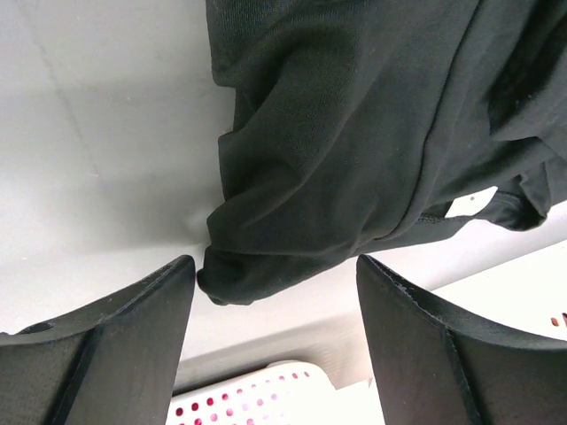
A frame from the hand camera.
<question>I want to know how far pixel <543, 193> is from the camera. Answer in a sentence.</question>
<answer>In this image, the depth of pixel <543, 193> is roughly 205 mm.</answer>
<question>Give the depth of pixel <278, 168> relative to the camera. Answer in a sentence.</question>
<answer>Looking through the camera, pixel <278, 168> is about 102 mm away.</answer>
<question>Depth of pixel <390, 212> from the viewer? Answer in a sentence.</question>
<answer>Pixel <390, 212> has a depth from the camera of 143 mm.</answer>
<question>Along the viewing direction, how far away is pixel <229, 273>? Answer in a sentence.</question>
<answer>The camera sees pixel <229, 273> at a depth of 137 mm.</answer>
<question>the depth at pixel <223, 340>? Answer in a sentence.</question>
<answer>Seen from the camera, pixel <223, 340> lies at a depth of 232 mm.</answer>
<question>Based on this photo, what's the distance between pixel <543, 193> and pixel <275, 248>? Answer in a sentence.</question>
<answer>In the real scene, pixel <543, 193> and pixel <275, 248> are separated by 180 mm, point to point.</answer>
